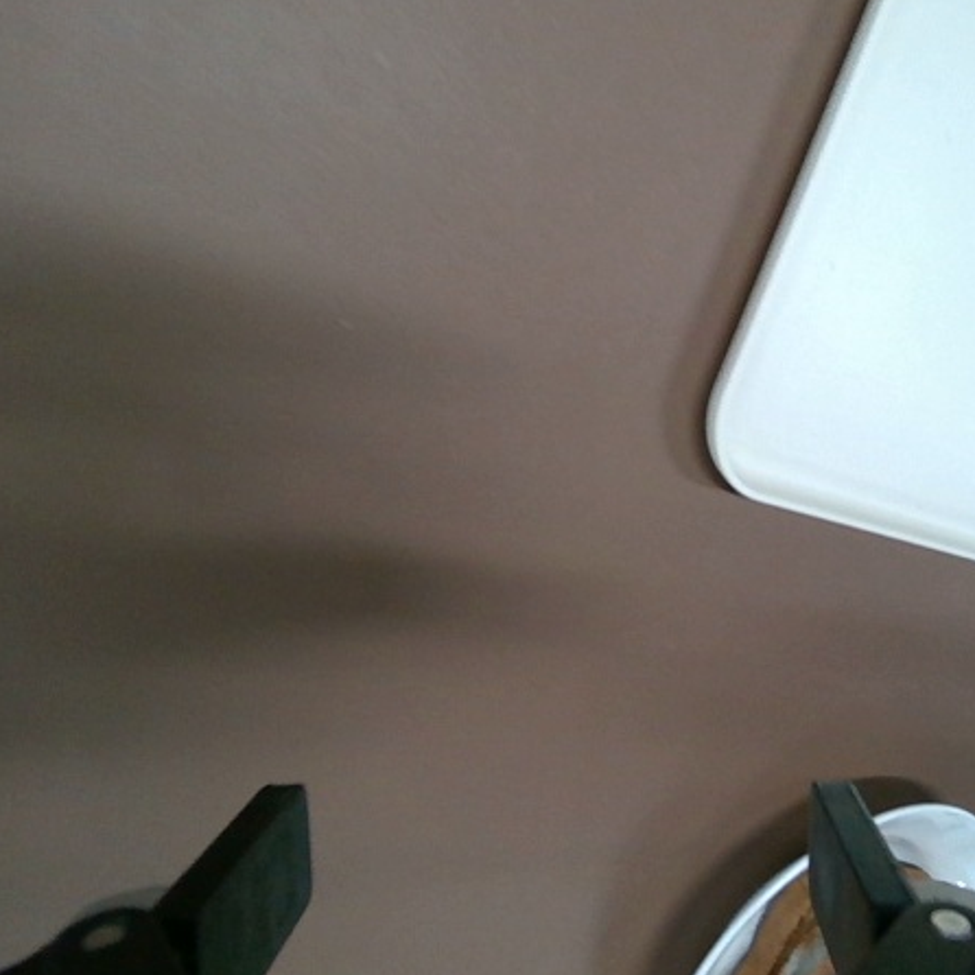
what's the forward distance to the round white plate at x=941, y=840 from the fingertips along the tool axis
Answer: ~9.9 in
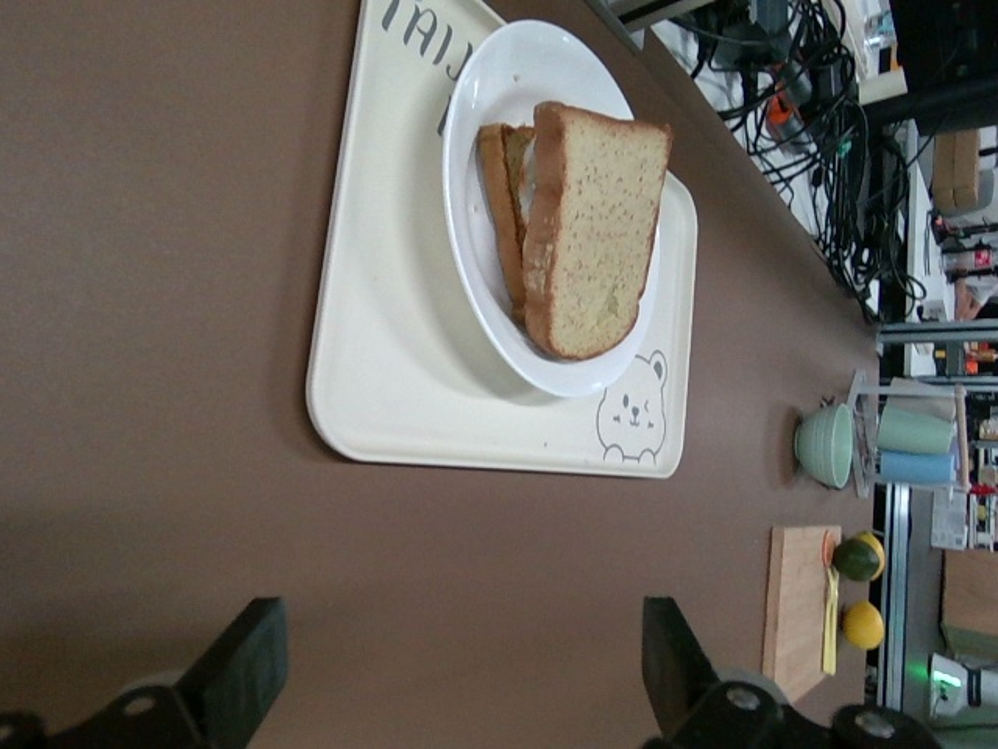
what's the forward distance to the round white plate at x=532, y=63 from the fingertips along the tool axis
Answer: ~8.7 in
